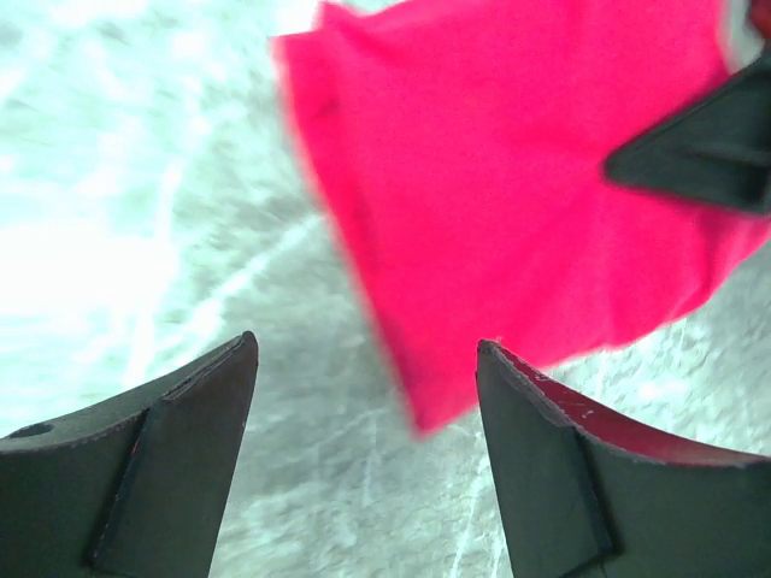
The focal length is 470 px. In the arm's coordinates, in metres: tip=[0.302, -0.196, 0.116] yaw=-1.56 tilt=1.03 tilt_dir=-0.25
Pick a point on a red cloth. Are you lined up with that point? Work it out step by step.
Red cloth: at (455, 123)
Going straight down, the gripper lands at: (293, 343)
Error right in the image ≈ 0.076 m
Error up in the image ≈ 0.119 m
Image right, in the arm's axes = (cos(yaw), sin(yaw)) = (cos(-1.56), sin(-1.56)) = (0.011, -1.000)
Image up, in the arm's axes = (-sin(yaw), cos(yaw)) = (1.000, 0.011)
Move = error right · image right + error up · image up = 0.076 · (0.011, -1.000) + 0.119 · (1.000, 0.011) = (0.120, -0.075) m
New position = tip + move = (0.302, -0.196) + (0.120, -0.075) = (0.422, -0.271) m
Length of the move = √(0.120² + (-0.075)²) = 0.142 m
Lined up (within 0.02 m)? 0.142 ≥ 0.02, so no
